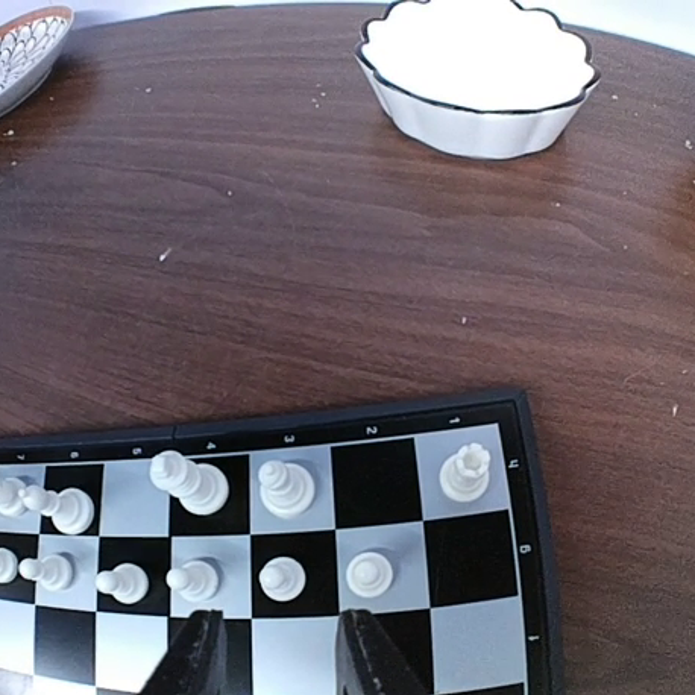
Seen from the hand camera, aiming at the scalloped white bowl at (477, 76) calls for a shift up.
Relative to the jaws, the side-to-side position of the scalloped white bowl at (477, 76) is 12.8 cm right.
Distance from the fingertips to the white chessmen at (188, 483): 7.9 cm.
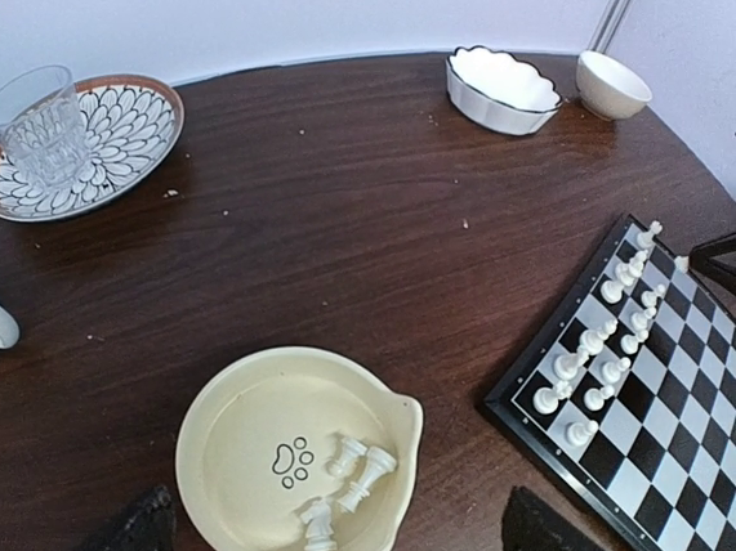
Relative to the jaws, the side-to-side position of the cream bowl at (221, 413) is 7.0 cm left.
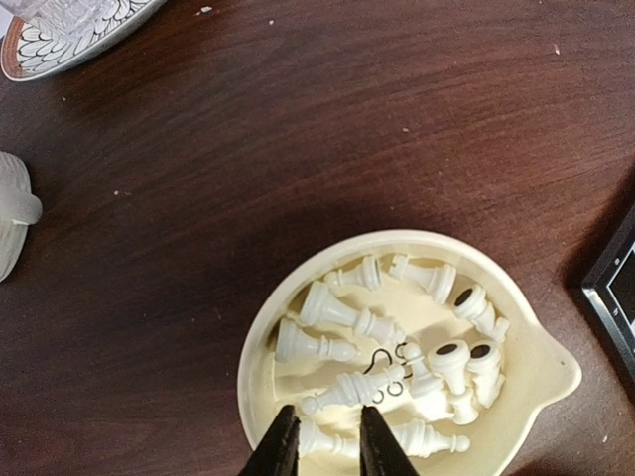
Relative to the jaws, the side-to-side position of the cream bowl at (253, 347) is 3.0 cm left.
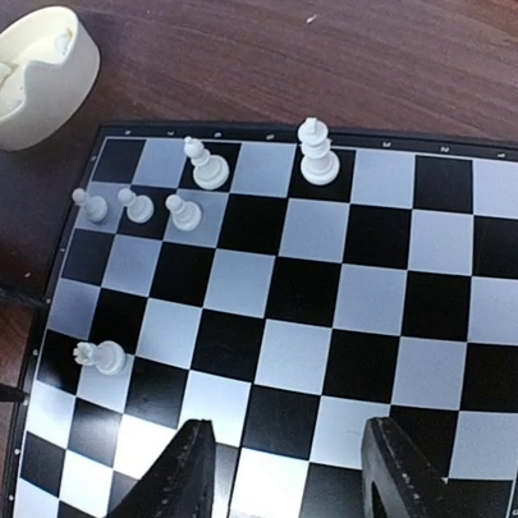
Relative to the jaws, the side-to-side position of the cream bowl at (26, 78) is 17.9 cm left.
